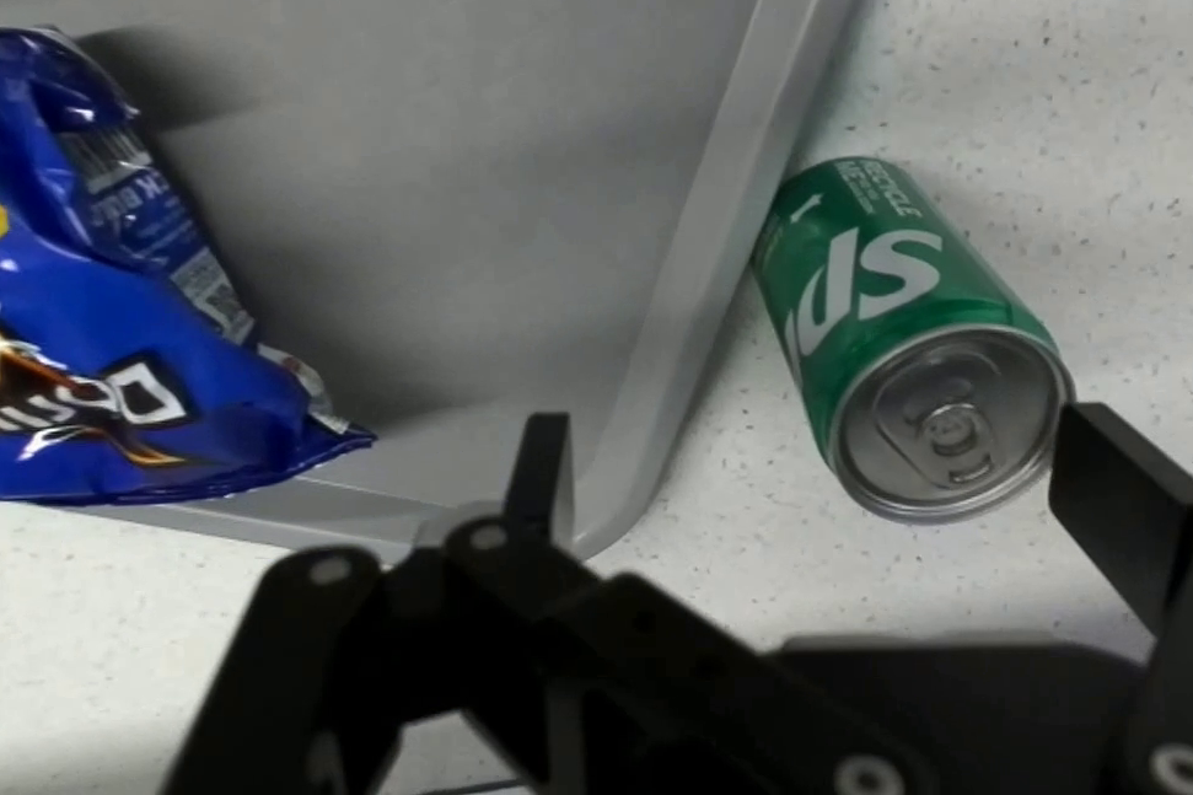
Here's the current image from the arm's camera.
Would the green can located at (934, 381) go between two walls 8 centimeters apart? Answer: yes
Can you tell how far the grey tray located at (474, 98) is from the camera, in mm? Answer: 253 millimeters
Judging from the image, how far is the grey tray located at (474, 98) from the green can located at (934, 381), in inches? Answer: 5.8 inches
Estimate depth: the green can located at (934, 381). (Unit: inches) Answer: 7.5 inches
